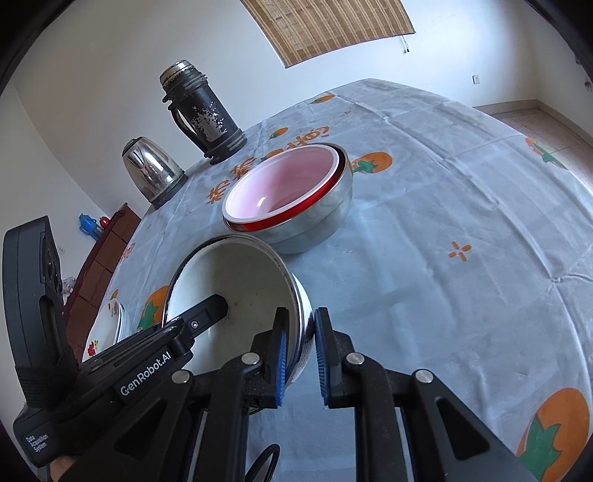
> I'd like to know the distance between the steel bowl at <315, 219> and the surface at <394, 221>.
~7.9 centimeters.
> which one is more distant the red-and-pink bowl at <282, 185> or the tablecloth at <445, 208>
The red-and-pink bowl.
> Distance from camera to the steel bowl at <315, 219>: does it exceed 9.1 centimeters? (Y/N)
Y.
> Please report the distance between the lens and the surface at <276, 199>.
~24.9 centimeters.
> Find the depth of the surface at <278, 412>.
~13.4 centimeters.
